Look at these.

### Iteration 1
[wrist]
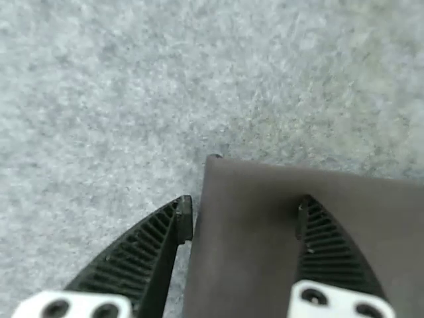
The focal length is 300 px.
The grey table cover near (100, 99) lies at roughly 11.6 cm from the camera.

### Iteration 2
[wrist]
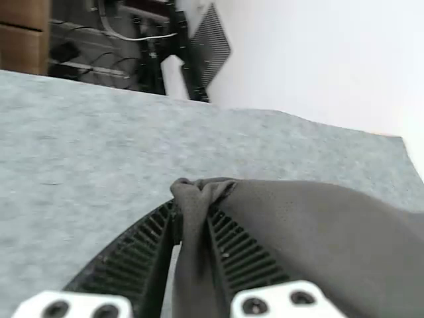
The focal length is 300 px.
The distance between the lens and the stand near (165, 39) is 137.5 cm.
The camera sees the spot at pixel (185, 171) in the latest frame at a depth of 31.3 cm.
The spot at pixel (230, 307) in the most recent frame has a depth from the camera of 7.6 cm.

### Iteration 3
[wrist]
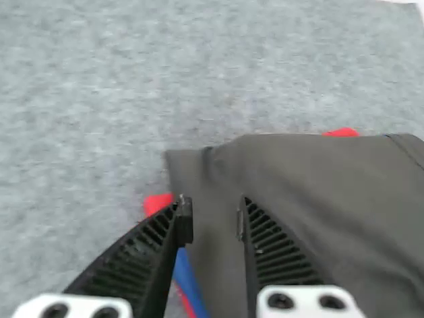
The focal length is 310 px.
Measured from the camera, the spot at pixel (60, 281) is 15.7 cm away.
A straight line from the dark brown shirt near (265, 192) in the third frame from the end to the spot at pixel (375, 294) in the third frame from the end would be 5.8 cm long.

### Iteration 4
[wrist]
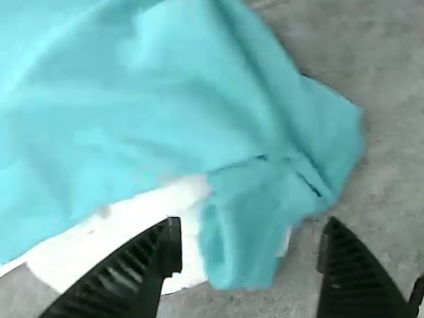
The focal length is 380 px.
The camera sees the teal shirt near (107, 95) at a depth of 24.0 cm.

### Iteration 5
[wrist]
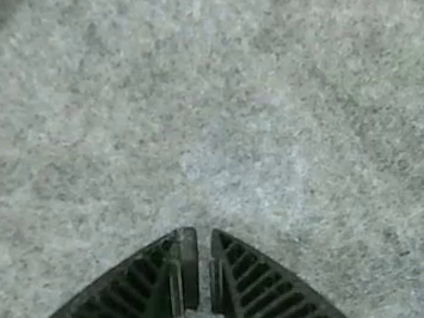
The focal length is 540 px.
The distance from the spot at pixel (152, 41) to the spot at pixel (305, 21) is 3.7 cm.
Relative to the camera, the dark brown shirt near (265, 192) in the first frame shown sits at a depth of 12.7 cm.
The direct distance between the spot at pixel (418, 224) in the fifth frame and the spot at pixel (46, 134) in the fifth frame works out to 9.5 cm.
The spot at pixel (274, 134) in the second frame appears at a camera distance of 40.6 cm.
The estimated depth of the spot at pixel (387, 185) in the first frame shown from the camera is 13.1 cm.
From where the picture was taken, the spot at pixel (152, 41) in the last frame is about 12.7 cm away.
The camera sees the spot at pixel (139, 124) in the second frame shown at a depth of 31.9 cm.
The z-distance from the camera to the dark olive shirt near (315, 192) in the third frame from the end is 18.6 cm.
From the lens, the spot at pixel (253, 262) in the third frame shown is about 9.1 cm away.
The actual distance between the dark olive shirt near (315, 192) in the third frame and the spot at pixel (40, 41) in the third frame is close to 20.0 cm.
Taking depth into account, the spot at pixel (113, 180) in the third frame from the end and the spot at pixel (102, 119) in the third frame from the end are 4.1 cm apart.
